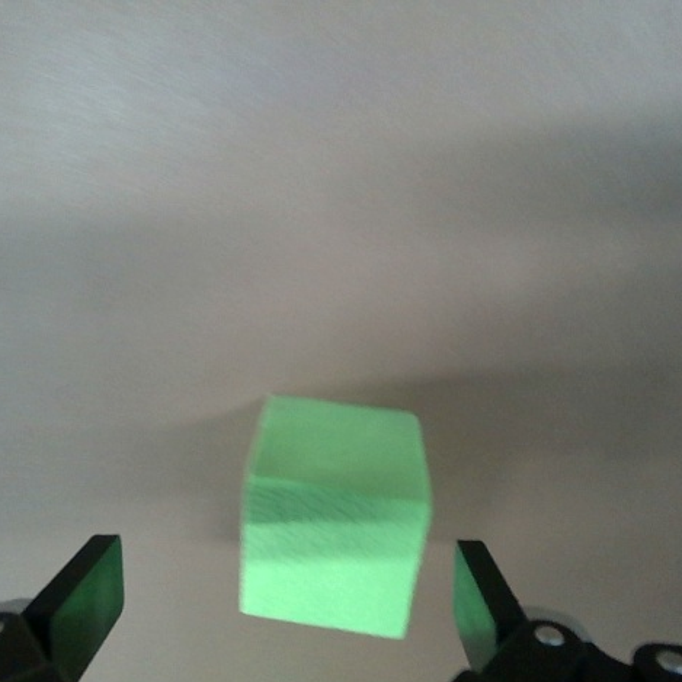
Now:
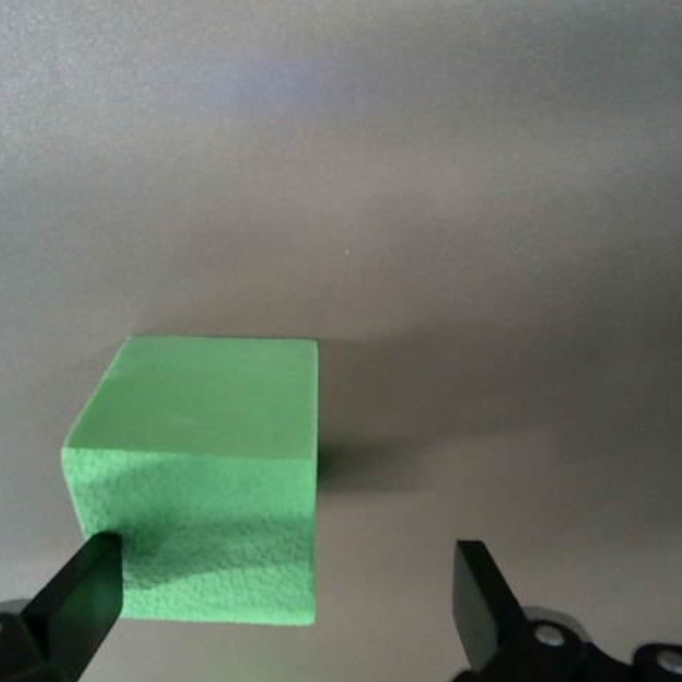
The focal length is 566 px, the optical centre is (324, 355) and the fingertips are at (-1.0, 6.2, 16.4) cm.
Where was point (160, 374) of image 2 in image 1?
[303, 427]
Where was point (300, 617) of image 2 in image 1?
[391, 629]
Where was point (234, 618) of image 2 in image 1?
[340, 625]
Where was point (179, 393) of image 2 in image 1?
[321, 444]
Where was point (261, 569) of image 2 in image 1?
[371, 585]
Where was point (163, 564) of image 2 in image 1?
[297, 575]
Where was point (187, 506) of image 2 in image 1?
[329, 529]
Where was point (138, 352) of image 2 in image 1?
[283, 409]
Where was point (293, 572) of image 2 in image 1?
[396, 590]
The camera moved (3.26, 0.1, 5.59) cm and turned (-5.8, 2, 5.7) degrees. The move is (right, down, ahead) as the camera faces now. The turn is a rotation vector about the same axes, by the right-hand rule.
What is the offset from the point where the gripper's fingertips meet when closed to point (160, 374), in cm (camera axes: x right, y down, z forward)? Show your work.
Match in image 1: (303, 427)
Lens distortion: small
Without the rotation = (303, 427) rotated by (5.8, -2, -5.7) degrees = (288, 372)
Parallax in x = 288 - 160 = 128 px
Pixels from centre = 288 - 324 = -36 px
Depth = (focal length * move right - pixels from centre * move ahead) / parallax = (566 * 3.26 - (-36) * 5.59) / 128 = (1845.16 - (-201.24)) / 128 = 2046.4 / 128 = 16.0 cm
Right of the camera = (x - centre x) * depth / focal length = (160 - 324) * 16.0 / 566 = -4.6 cm
Down from the camera = (y - centre y) * depth / focal length = (374 - 355) * 16.0 / 566 = 0.5 cm
From the fingertips = (right, down, depth) - fingertips = (-4.6, 0.5, 16.0) - (-1.0, 6.2, 16.4) = (-3.6, -5.7, -0.4) cm
Between the fingers? no
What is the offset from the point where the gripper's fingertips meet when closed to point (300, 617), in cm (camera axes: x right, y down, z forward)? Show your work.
Match in image 1: (391, 629)
Lens distortion: small
Without the rotation = (391, 629) rotated by (5.8, -2, -5.7) degrees = (392, 554)
Parallax in x = 392 - 300 = 92 px
Pixels from centre = 392 - 324 = 68 px
Depth = (focal length * move right - pixels from centre * move ahead) / parallax = (566 * 3.26 - 68 * 5.59) / 92 = (1845.16 - 380.12) / 92 = 1465.04 / 92 = 15.9 cm
Right of the camera = (x - centre x) * depth / focal length = (300 - 324) * 15.9 / 566 = -0.7 cm
Down from the camera = (y - centre y) * depth / focal length = (617 - 355) * 15.9 / 566 = 7.4 cm
From the fingertips = (right, down, depth) - fingertips = (-0.7, 7.4, 15.9) - (-1.0, 6.2, 16.4) = (0.3, 1.2, -0.5) cm
Between the fingers? maybe
